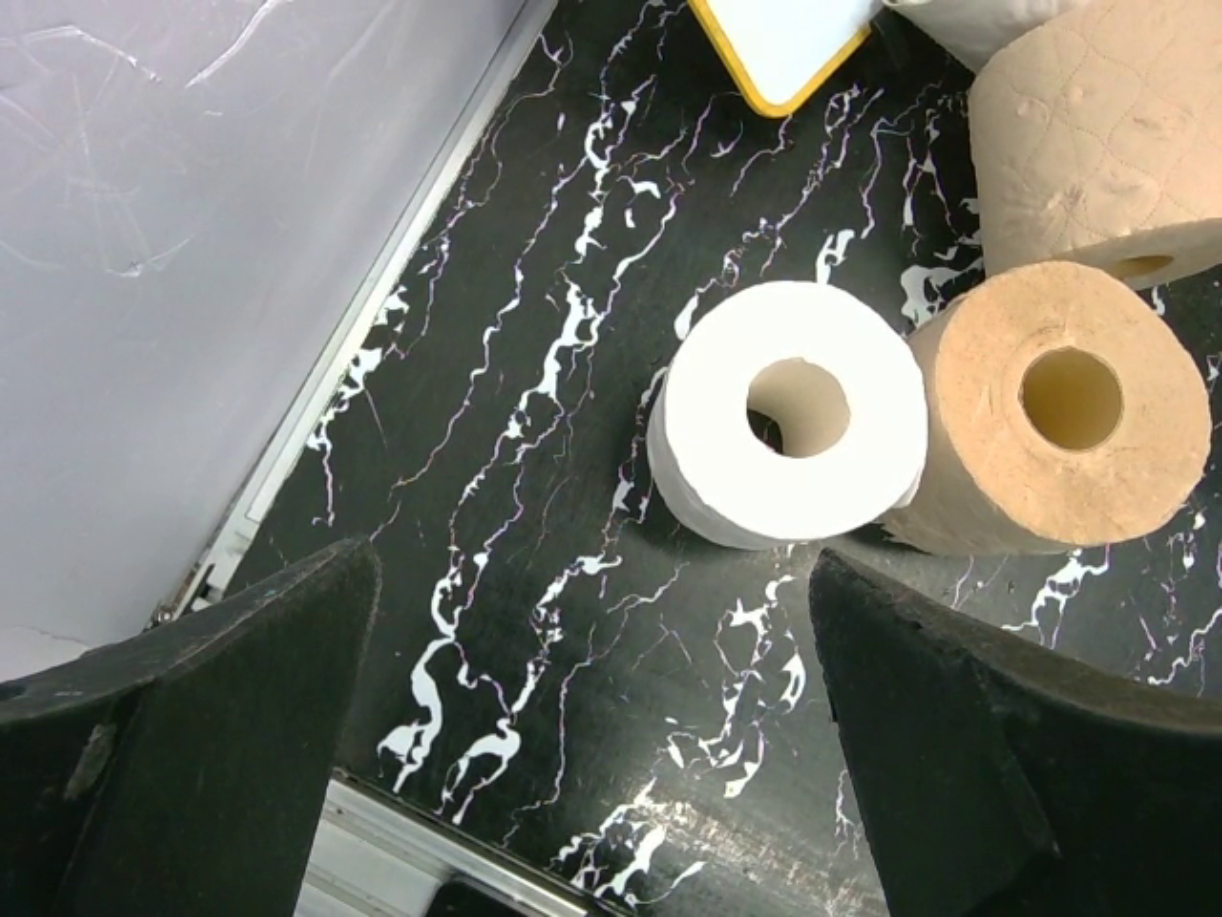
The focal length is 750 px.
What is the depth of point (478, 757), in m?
0.37
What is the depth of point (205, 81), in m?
0.26
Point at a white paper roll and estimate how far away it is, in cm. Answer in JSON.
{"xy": [974, 29], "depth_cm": 36.3}
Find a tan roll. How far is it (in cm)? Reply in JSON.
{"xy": [1066, 396], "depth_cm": 30.7}
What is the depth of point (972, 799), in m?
0.08
